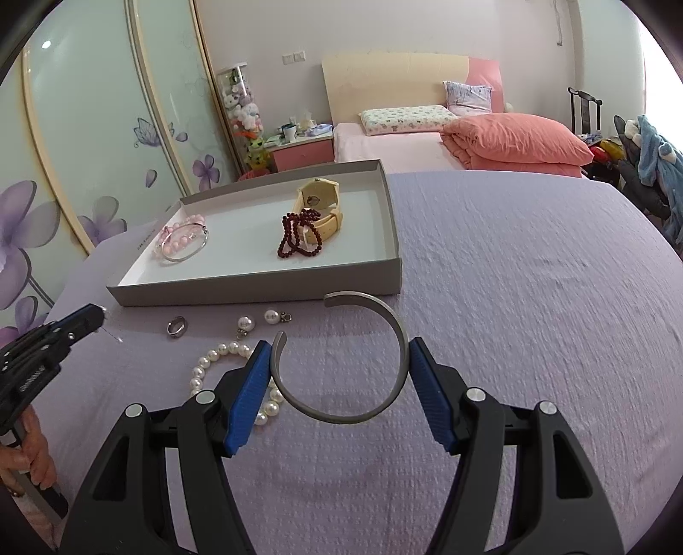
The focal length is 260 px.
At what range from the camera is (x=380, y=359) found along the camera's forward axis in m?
0.156

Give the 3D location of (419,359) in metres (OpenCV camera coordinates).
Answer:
(0.031, 0.032, 0.097)

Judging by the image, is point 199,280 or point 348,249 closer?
point 199,280

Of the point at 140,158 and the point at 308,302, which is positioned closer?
the point at 308,302

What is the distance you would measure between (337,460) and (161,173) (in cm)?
152.1

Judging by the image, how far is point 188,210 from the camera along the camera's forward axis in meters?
0.358

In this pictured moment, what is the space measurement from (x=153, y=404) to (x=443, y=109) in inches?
80.69

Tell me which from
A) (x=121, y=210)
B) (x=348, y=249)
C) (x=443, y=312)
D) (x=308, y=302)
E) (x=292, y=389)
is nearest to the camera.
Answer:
(x=292, y=389)

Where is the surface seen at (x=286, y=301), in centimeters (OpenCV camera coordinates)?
(-4.3, 1.9, 20.3)

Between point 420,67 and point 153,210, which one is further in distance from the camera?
point 420,67

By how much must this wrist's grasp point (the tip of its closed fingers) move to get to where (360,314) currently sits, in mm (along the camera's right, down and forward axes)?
(12, -11, 55)

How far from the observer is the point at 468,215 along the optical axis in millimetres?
252

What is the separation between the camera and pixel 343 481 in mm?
106

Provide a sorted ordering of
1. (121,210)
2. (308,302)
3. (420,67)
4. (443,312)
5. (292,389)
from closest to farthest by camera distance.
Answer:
(292,389) → (443,312) → (308,302) → (121,210) → (420,67)

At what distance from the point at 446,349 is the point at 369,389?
0.179 ft

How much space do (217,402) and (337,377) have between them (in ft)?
0.305

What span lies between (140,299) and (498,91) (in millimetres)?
2484

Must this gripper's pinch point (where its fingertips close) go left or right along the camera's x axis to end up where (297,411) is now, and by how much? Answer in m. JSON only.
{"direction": "left", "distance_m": 0.027}

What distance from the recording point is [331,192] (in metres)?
0.273

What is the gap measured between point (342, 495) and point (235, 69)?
7.192 ft

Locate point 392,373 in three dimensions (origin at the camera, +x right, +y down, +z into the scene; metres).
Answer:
(0.030, 0.057, 0.148)

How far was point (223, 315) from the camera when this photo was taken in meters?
0.203

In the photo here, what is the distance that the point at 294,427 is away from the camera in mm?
132

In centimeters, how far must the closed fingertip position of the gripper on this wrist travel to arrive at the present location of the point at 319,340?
4.7

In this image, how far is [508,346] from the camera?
143mm

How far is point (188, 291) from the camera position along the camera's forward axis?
19.9 centimetres

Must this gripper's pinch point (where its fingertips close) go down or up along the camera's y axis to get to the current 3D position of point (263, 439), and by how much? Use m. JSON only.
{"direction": "down", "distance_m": 0.058}
